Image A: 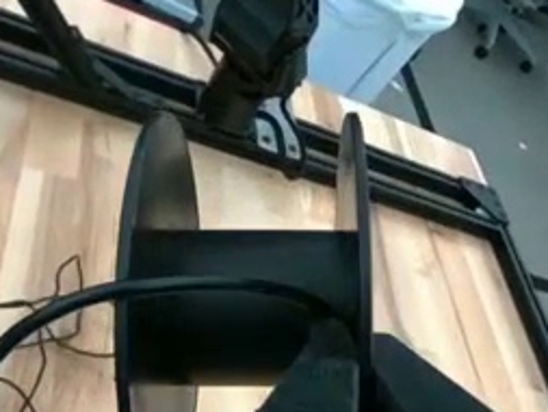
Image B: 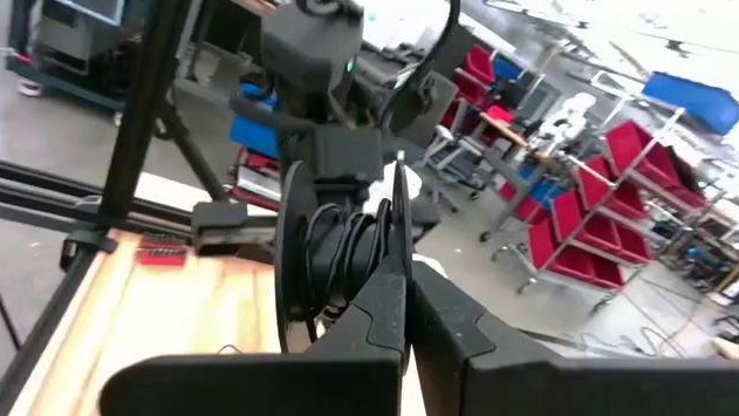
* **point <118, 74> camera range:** 223.4 cm.
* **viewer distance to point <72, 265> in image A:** 51.8 cm.
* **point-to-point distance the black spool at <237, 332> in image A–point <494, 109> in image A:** 326.4 cm.
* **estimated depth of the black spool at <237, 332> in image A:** 12.4 cm.
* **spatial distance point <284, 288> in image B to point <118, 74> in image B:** 270.6 cm.
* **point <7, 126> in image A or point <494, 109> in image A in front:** Point <7, 126> in image A.
